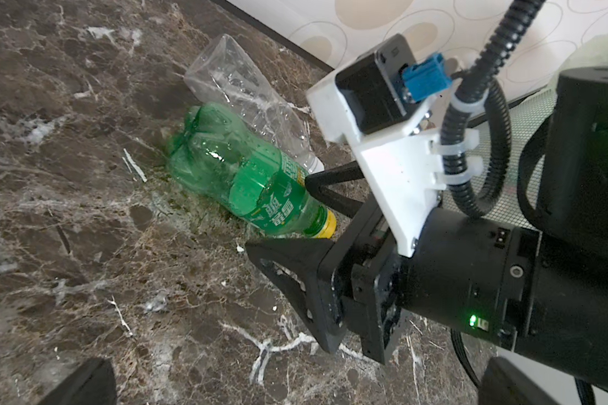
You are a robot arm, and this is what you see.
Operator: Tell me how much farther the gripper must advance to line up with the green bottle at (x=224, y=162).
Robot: 17.5 cm.
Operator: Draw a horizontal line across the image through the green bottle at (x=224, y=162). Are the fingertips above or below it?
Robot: Below.
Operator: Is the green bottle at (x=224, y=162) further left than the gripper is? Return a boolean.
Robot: True
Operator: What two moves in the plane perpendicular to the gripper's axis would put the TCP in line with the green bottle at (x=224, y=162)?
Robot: 4.7 cm left / 2.5 cm down.
